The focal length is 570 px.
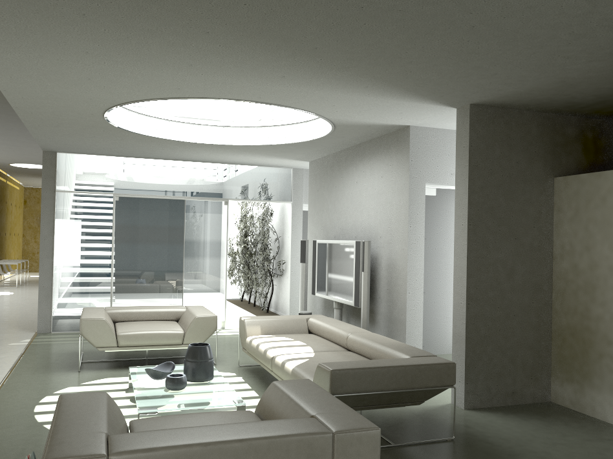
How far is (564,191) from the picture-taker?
207 inches

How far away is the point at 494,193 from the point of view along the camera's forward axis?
16.9ft

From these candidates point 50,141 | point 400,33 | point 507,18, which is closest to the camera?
point 507,18

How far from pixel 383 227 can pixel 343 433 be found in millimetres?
4100

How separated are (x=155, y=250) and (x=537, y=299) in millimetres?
5835

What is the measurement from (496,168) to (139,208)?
5.71 meters

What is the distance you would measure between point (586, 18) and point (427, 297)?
146 inches

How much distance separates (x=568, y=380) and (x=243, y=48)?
4.01 m

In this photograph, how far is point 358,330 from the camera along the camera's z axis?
5.63 metres

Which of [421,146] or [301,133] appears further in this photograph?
[301,133]

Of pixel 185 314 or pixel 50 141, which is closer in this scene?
pixel 185 314

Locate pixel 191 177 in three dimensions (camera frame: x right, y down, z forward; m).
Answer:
(-1.86, -0.83, 9.24)

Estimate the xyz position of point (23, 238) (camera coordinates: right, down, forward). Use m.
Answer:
(-10.86, 0.35, 22.04)

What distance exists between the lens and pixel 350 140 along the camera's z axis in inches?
277

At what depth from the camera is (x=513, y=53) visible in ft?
12.2

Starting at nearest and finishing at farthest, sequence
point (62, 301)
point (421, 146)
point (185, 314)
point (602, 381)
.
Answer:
point (602, 381)
point (421, 146)
point (185, 314)
point (62, 301)

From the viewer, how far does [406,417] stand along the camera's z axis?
4.76 m

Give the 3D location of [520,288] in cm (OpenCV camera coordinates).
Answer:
(196, 54, 524)

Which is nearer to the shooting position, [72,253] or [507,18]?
[507,18]

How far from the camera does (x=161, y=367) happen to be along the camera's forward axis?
17.0 feet

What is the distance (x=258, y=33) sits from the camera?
3.48 metres

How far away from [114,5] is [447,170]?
4074mm

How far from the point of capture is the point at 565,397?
204 inches
